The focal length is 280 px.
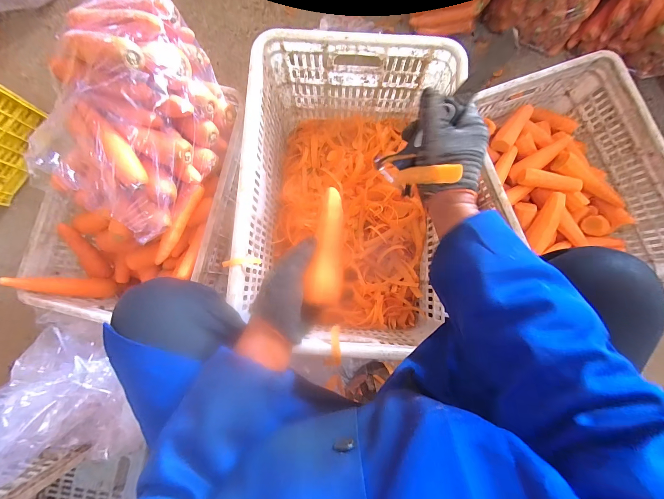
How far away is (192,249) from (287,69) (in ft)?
1.500

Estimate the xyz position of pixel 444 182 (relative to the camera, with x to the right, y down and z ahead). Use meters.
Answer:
(0.122, -0.072, 0.303)

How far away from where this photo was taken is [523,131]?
678mm

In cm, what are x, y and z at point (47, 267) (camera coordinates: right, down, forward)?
(-60.9, 3.8, 60.1)

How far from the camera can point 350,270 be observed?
680mm

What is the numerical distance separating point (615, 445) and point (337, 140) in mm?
784

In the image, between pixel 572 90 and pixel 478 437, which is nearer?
pixel 478 437

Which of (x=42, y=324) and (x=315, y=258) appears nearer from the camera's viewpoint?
(x=315, y=258)

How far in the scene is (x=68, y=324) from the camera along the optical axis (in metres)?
0.652

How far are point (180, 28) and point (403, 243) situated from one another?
1.967 ft

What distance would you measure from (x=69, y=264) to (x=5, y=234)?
0.448 metres

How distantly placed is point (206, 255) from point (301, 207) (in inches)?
10.99

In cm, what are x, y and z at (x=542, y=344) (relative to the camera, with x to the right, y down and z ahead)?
(18.2, 8.2, 24.3)

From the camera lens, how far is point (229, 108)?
57.1cm

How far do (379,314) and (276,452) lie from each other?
448 millimetres

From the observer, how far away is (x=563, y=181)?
0.635m

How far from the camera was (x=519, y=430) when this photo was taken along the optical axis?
0.807ft

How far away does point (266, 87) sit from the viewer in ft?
2.011

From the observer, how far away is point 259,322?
12.74 inches

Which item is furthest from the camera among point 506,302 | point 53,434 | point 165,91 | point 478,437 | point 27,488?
point 53,434

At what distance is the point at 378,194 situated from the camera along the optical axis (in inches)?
26.74

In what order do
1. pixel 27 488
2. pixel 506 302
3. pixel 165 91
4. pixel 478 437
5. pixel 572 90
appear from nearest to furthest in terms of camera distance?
pixel 478 437, pixel 506 302, pixel 165 91, pixel 27 488, pixel 572 90
